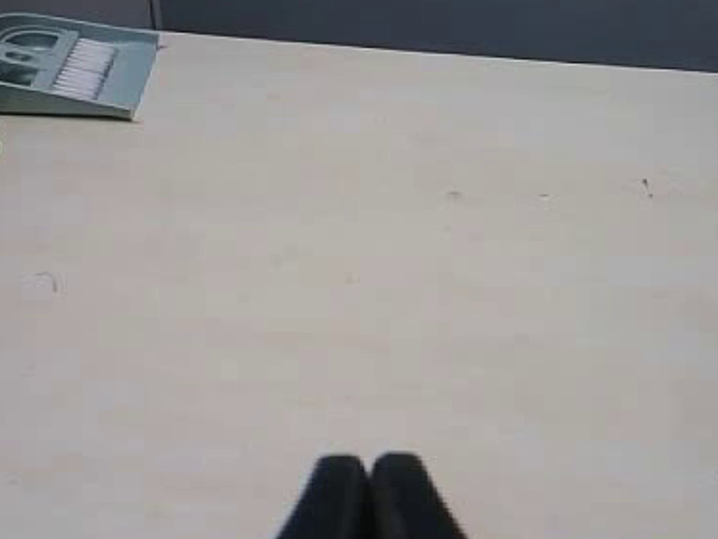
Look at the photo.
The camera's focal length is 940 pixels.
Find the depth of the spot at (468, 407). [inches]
14.9 inches
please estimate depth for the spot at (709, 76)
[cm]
65.3 centimeters
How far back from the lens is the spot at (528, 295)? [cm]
44.0 centimeters
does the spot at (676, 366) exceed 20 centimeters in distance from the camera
yes
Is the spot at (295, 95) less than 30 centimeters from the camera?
no
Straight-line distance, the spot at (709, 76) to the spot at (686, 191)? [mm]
170 millimeters
